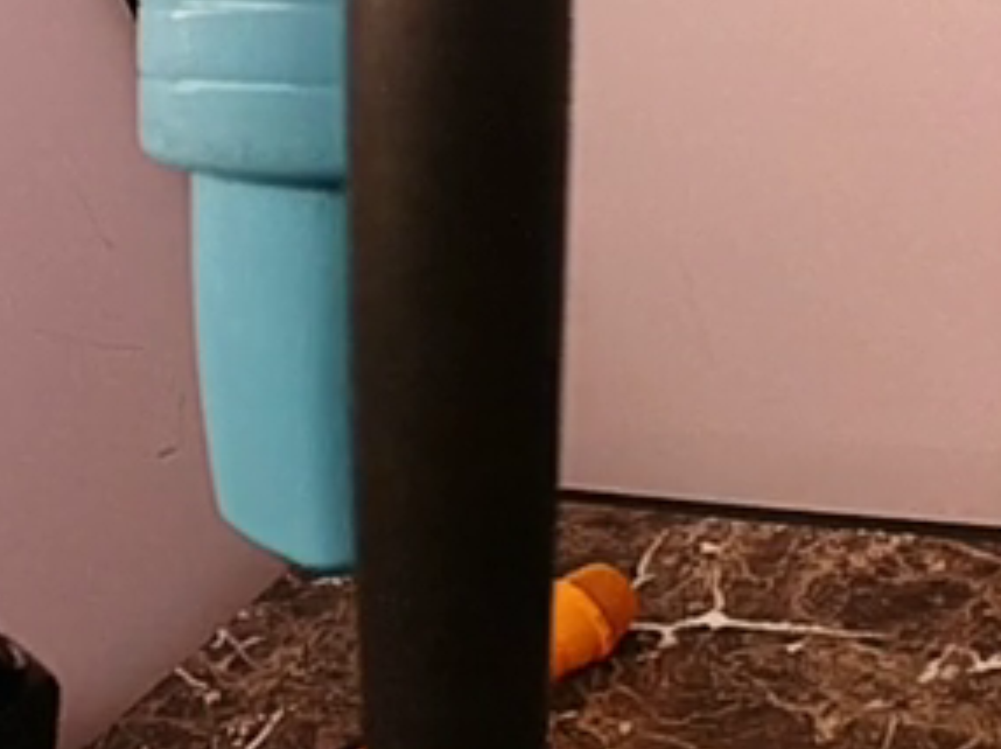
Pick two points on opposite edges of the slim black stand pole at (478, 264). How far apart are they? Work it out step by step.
True size ≈ 1.1 cm
Edges: (355, 264), (561, 264)
Size in the image = 561 − 355 = 206 px
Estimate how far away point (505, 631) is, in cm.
6.7
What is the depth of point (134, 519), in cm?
84.3
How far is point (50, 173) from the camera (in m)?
0.796
